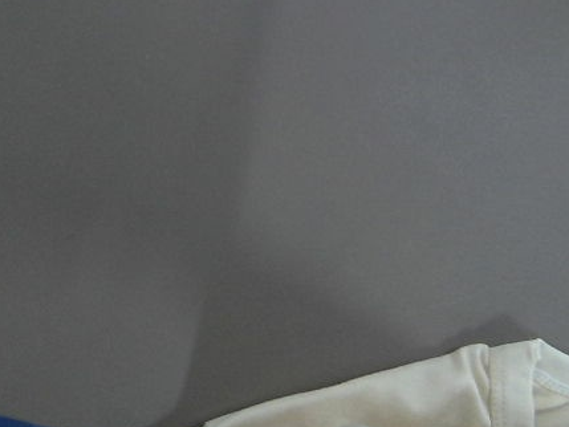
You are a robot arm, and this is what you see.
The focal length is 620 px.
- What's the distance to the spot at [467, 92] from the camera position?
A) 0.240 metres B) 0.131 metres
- A
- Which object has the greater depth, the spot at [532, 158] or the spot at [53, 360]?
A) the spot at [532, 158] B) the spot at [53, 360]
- A
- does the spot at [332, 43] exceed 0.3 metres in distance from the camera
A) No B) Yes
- A
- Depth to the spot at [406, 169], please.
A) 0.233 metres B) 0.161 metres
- A
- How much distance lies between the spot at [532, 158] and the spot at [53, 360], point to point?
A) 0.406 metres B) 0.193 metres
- B
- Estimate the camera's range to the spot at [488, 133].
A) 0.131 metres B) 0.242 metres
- B
